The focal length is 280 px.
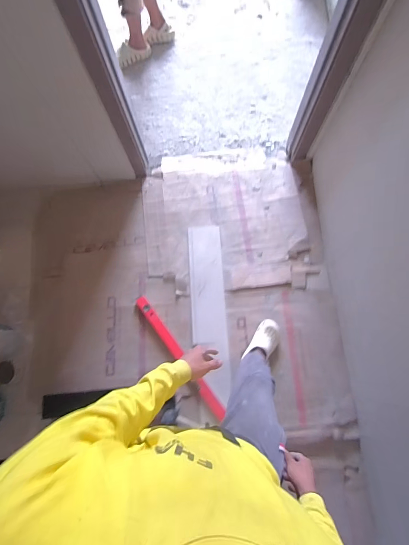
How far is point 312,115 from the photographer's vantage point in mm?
1243

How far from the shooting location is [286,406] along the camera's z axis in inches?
50.87

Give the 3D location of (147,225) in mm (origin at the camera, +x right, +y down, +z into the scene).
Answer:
(-302, -249, 1479)

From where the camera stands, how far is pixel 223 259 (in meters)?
1.410

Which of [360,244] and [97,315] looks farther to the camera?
[97,315]

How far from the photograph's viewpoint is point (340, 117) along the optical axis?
3.788 feet

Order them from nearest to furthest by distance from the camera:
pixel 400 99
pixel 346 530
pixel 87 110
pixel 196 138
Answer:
pixel 400 99, pixel 346 530, pixel 87 110, pixel 196 138

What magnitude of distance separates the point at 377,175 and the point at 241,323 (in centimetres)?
83.5

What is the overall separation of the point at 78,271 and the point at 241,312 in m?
0.842

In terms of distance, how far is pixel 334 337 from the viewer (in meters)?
1.322

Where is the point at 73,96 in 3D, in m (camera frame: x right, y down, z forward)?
(-0.637, -0.856, 1.360)

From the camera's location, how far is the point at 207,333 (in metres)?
1.347

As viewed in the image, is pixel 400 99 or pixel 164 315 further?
pixel 164 315

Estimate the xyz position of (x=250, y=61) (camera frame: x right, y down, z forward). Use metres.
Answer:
(0.288, -1.338, 1.761)

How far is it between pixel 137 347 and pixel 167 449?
1080 millimetres

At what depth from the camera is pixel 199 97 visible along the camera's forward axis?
1711 millimetres

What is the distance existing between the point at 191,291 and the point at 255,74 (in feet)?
4.683

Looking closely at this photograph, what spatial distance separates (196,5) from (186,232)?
64.48 inches

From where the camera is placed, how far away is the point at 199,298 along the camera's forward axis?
138.4cm

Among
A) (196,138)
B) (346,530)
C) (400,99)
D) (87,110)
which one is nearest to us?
(400,99)

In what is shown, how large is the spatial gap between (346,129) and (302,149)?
0.914 ft

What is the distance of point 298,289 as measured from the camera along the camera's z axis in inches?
56.10
